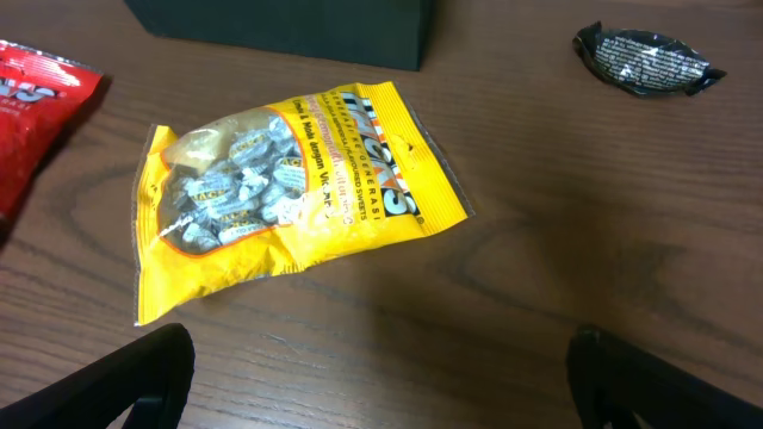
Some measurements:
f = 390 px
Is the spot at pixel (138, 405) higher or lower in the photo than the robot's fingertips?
Lower.
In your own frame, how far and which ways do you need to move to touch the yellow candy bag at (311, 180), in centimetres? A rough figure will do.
Left: 3 cm, then up: 1 cm, then forward: 11 cm.
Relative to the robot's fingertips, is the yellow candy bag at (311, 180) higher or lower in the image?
Higher.
